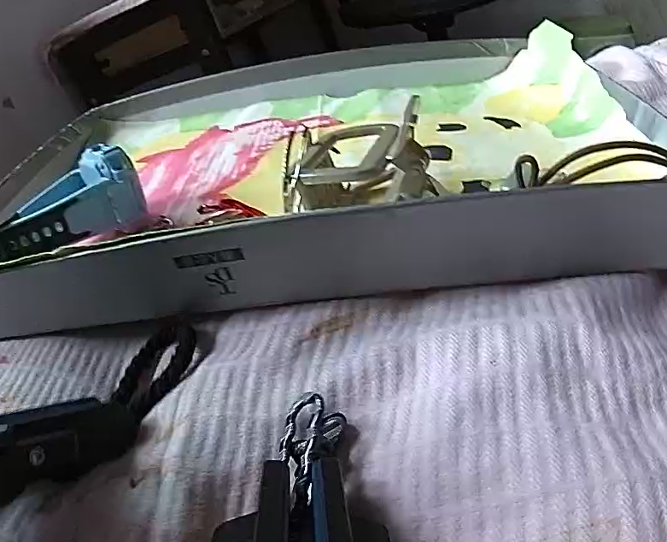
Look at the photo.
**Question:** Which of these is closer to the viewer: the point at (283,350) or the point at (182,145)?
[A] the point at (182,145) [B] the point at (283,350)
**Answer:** B

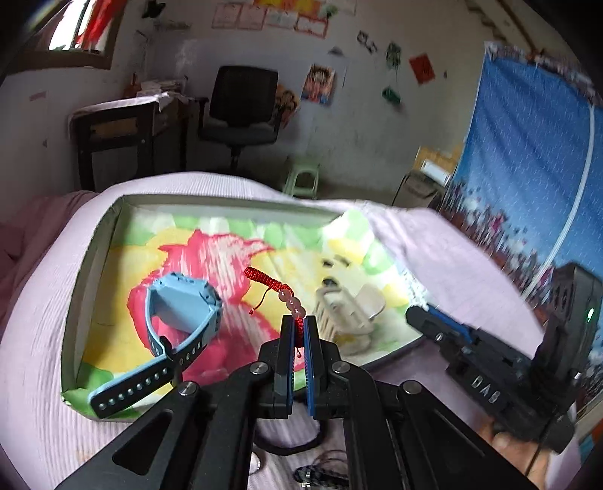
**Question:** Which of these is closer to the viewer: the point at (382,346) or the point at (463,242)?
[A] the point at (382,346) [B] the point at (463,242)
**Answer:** A

